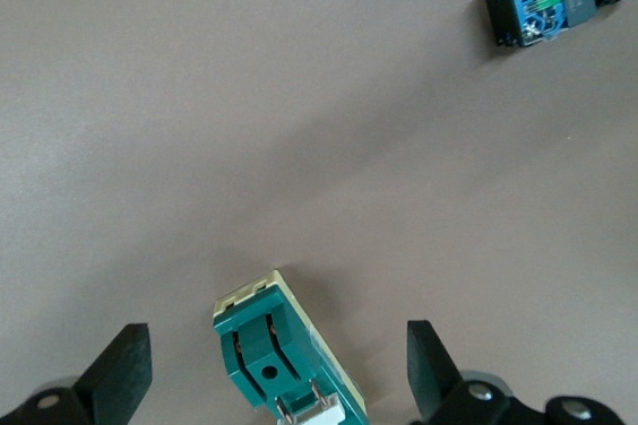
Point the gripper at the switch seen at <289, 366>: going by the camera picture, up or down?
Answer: down
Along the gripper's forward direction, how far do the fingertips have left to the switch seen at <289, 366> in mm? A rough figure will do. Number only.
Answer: 65
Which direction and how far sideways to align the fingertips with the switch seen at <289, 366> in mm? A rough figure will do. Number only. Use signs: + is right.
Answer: 1
